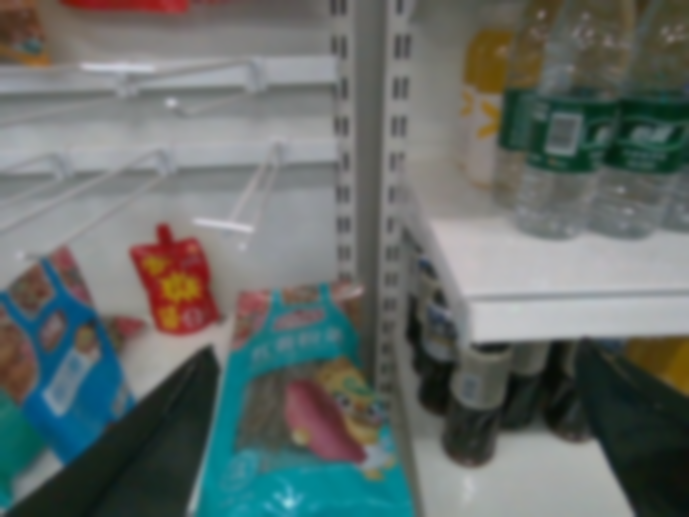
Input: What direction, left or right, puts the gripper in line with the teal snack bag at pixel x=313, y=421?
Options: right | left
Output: left
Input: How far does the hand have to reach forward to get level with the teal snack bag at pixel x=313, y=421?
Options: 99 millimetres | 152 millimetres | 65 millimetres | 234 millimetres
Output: 234 millimetres
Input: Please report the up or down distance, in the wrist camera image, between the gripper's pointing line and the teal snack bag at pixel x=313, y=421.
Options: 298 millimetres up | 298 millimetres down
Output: 298 millimetres down
